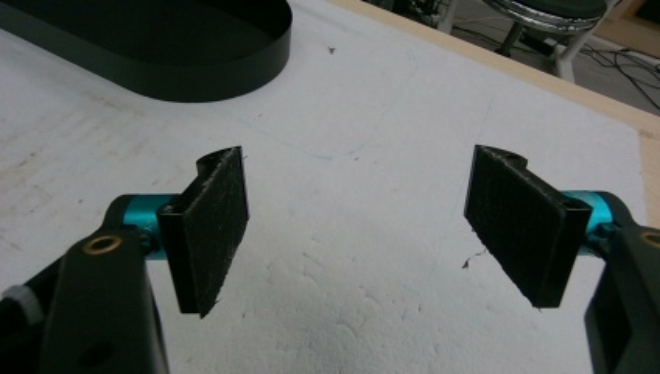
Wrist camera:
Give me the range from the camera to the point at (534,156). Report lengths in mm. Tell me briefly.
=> 252 mm or so.
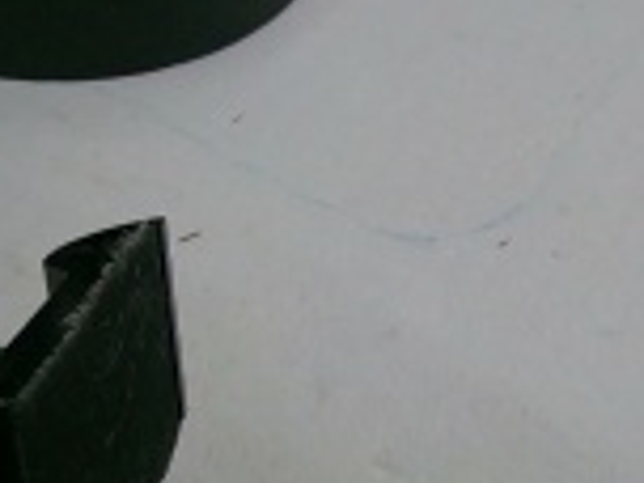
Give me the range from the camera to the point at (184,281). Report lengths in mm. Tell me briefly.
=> 206 mm or so.
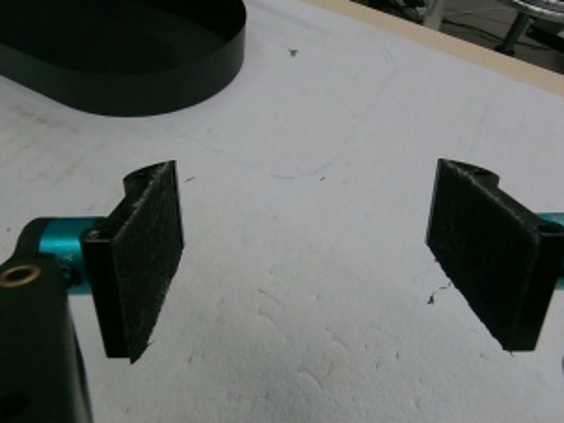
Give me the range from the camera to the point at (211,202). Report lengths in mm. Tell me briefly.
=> 212 mm or so.
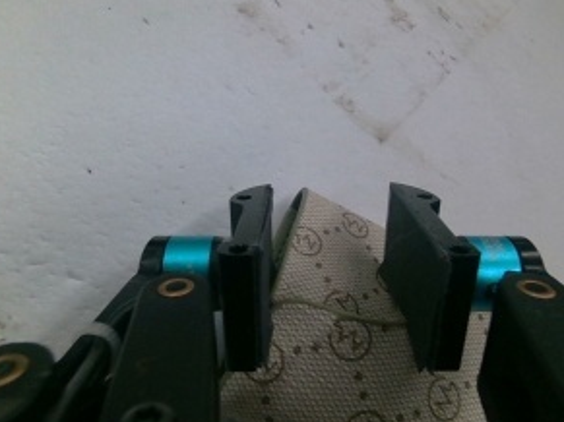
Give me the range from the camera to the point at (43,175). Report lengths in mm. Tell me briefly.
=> 107 mm or so.
